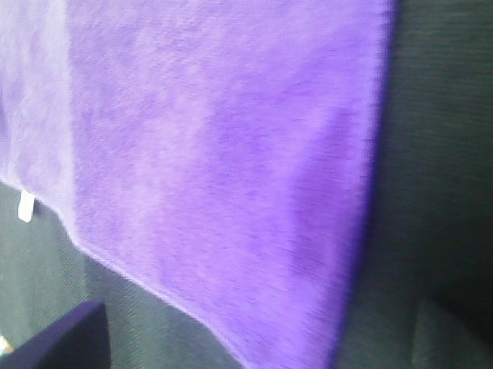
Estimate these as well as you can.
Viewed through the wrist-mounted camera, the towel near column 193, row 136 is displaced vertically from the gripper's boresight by 3.8 cm up.
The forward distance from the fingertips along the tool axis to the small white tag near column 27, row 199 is 17.4 cm.
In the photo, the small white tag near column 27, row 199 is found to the left of the gripper.
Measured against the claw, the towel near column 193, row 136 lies left.
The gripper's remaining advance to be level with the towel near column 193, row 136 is 5.8 cm.
